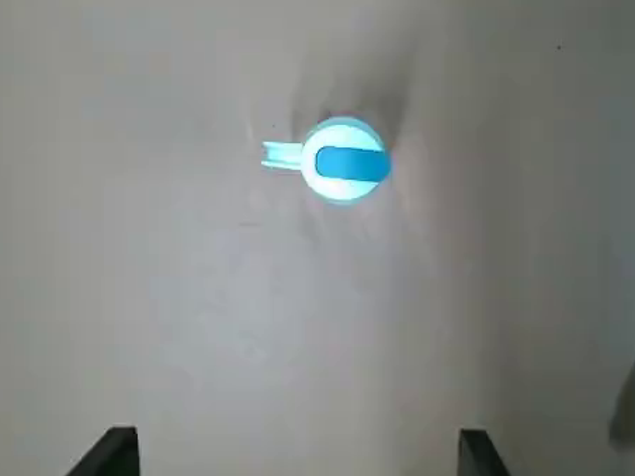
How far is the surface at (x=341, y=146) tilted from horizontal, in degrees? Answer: 19
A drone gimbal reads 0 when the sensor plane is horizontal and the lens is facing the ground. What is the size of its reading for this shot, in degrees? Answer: 10
